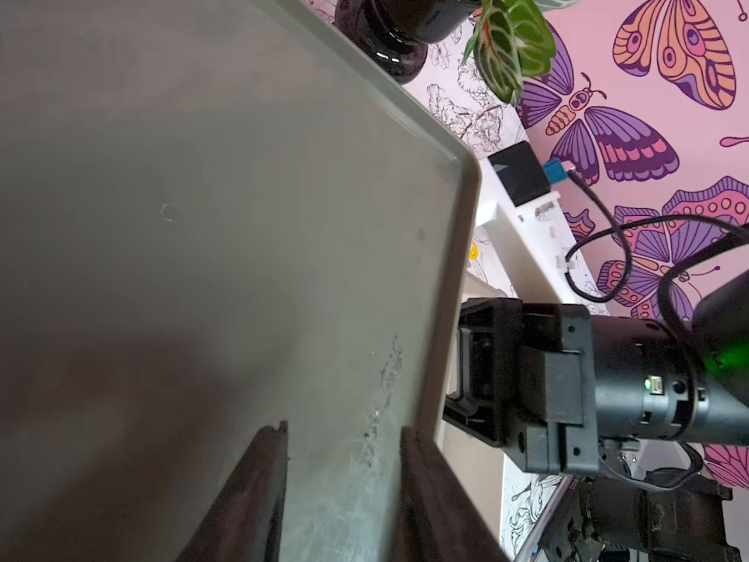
The black plant pot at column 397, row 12 is at a depth of 13 in.
Aligning the claw with the black plant pot in the gripper frame takes 2 in right and 4 in up.
